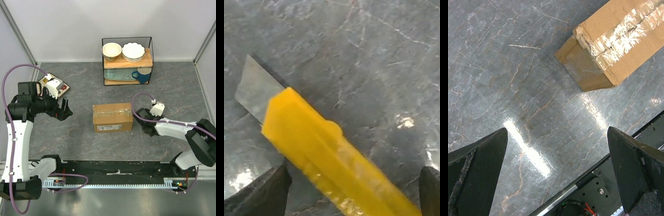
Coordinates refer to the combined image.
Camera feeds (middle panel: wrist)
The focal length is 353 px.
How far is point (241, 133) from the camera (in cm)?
15.3
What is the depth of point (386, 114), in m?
0.153
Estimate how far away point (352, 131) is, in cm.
15.3
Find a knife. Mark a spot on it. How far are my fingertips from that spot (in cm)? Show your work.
Where the fingertips would meet: at (352, 175), depth ≈ 14.9 cm
Knife: at (341, 180), depth ≈ 14.4 cm
Ahead = object depth − fingertip depth = 14.4 − 14.9 = -0.5 cm
Right of the fingertips ≈ -0.5 cm
Down from the fingertips ≈ 0.1 cm
Straight-line distance = √(ahead² + right² + down²) = √((-0.5)² + (-0.5)² + 0.1²) = 0.7 cm
